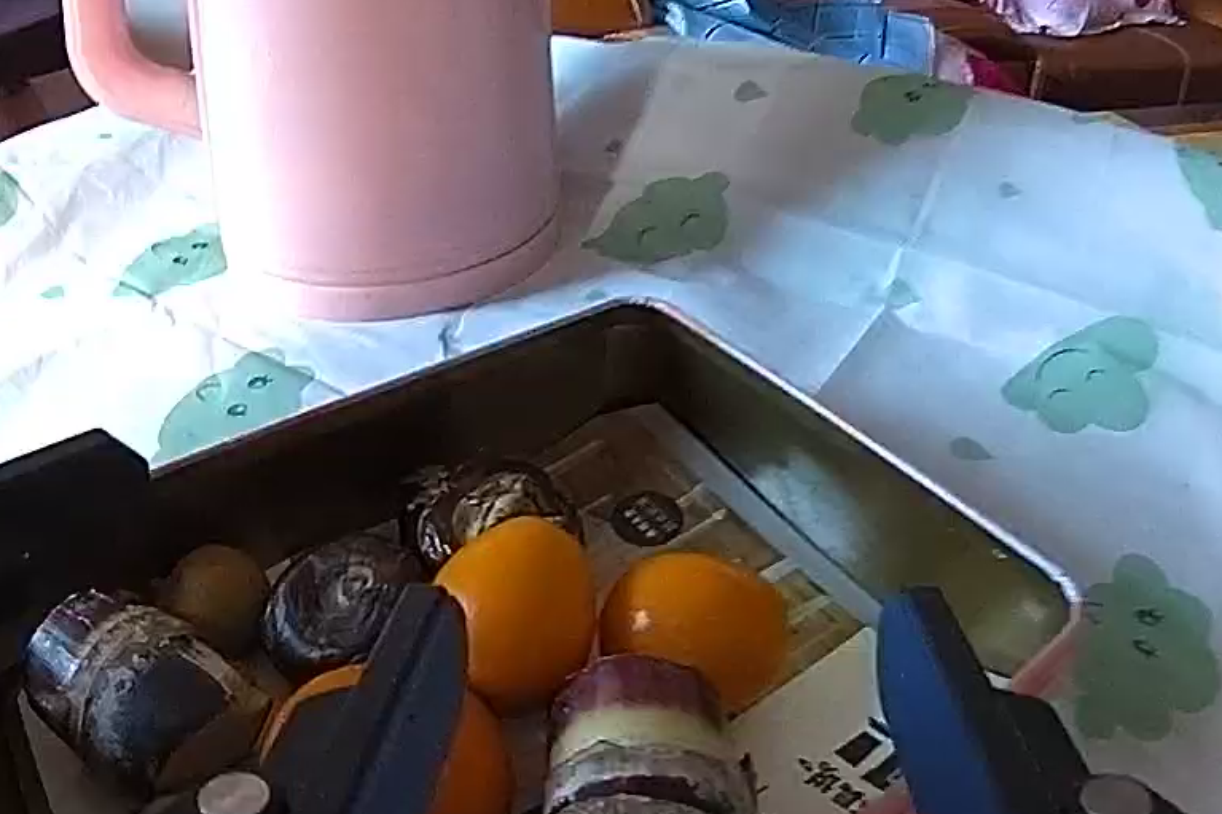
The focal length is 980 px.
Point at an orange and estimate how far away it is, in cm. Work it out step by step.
Location: (703, 612)
Endpoints: (617, 581), (786, 665)
Size in pixels = √((786 − 617)² + (665 − 581)²) = 189 px
True size ≈ 3.9 cm
Depth = focal length × true size ÷ size in pixels = 980 × 3.9 ÷ 189 = 20.2 cm
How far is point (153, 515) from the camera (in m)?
0.198
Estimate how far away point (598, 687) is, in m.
0.172
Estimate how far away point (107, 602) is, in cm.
17.1
